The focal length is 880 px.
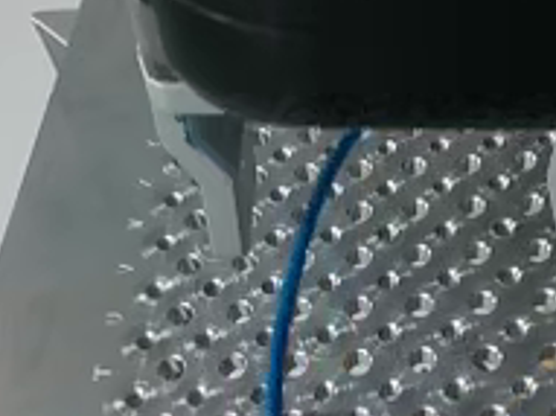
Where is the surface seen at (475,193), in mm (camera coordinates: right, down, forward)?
(70, -5, 311)

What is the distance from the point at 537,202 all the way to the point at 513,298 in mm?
43

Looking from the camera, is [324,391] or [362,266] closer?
[324,391]

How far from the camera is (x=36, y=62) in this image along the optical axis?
1.522 metres

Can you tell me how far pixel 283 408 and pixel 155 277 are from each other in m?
0.070

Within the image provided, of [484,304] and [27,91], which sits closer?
[484,304]

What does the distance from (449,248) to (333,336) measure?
0.050 meters

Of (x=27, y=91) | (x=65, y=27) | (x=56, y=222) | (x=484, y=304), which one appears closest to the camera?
(x=484, y=304)

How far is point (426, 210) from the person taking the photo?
1.025 ft

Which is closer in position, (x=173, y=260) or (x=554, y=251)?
(x=554, y=251)

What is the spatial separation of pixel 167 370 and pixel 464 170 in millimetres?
126

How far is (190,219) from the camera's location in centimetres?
32.8

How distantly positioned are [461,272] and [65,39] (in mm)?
235

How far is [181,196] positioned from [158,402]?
0.278 feet

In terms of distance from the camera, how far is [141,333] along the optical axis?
299 mm

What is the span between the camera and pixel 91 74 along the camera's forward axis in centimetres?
38.6

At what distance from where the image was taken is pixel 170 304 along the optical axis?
304mm

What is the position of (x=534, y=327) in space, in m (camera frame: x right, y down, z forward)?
(0.080, 0.037, 0.274)

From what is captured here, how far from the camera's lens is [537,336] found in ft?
0.891

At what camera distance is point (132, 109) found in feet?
1.209

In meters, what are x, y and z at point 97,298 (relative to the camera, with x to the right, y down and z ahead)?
(-0.062, 0.031, 0.311)

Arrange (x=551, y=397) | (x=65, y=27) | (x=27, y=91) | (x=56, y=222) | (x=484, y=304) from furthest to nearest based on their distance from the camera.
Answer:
(x=27, y=91) → (x=65, y=27) → (x=56, y=222) → (x=484, y=304) → (x=551, y=397)

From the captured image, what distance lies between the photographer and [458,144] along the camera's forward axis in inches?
12.87
